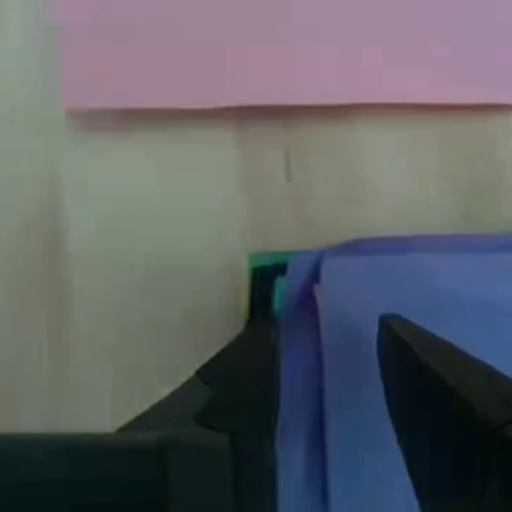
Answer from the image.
is the gripper right of the pink sheet located at (155, 54)
A) Yes B) No
A
How far to go forward till I'm level with the pink sheet located at (155, 54)?
A) 34mm B) 22mm C) 10mm D) 15mm
A
How do I reposition the tool tip sideways and up or down so it's aimed at the purple sheet located at (339, 481)?
A) right: 1mm, then down: 35mm B) right: 1mm, then up: 35mm
A
What is the depth value of the purple sheet located at (339, 481)?
A) 171mm B) 113mm C) 260mm
B
In the end effector frame, what up/down move lines me up with the pink sheet located at (155, 54)?
A) up: 63mm B) down: 63mm
A
